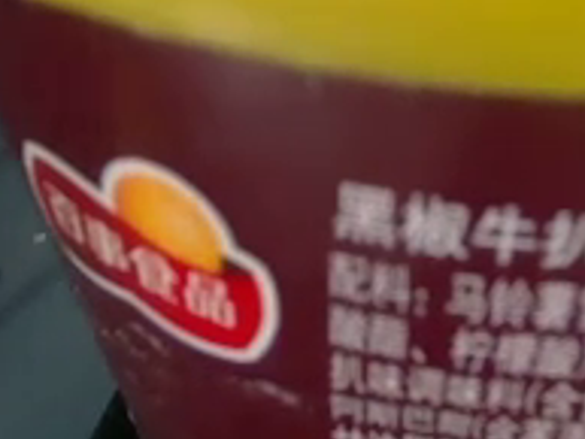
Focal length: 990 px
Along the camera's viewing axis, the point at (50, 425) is 29.8 centimeters out.
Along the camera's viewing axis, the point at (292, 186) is 4.0 centimeters out.
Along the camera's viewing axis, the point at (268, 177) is 4.1 centimeters out.
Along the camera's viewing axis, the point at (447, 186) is 3.8 centimeters out.
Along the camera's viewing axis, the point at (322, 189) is 4.0 centimeters out.
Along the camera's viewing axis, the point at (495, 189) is 3.8 centimeters out.
